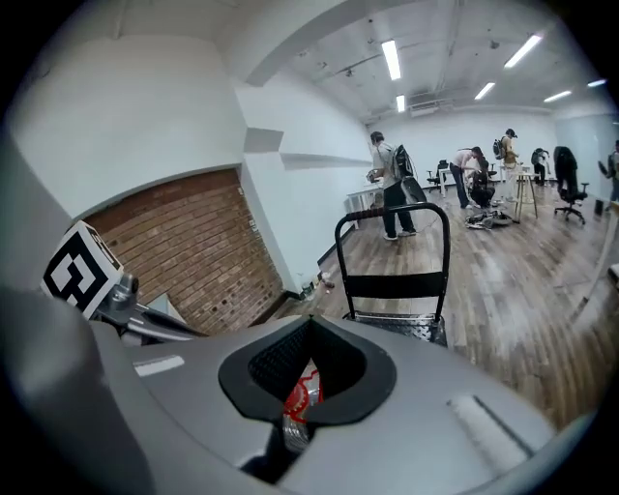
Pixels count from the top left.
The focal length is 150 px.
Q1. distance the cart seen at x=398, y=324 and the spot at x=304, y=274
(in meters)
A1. ~0.93 metres

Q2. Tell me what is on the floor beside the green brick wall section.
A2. The brick is reddish-brown, not green; some small items lie near the wall's base.

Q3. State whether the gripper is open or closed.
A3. The gripper's state isn't clear, as a black-rimmed opening is visible but its jaws can't be made out with certainty.

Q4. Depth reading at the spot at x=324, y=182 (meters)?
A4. ~2.22 metres

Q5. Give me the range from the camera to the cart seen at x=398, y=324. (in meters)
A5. ~0.70 metres

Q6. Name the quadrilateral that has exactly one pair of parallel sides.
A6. A trapezoid (trapezium in British English).

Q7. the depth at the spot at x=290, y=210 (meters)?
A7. ~1.35 metres

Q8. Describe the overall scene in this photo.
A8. A wide-angle view shows a bright room with white walls, a section of exposed brick and a wood-look floor. A black-framed platform cart stands just ahead of the grey gripper, and several people are standing or bending over farther back. Stools, office chairs and tables are also visible in the background.

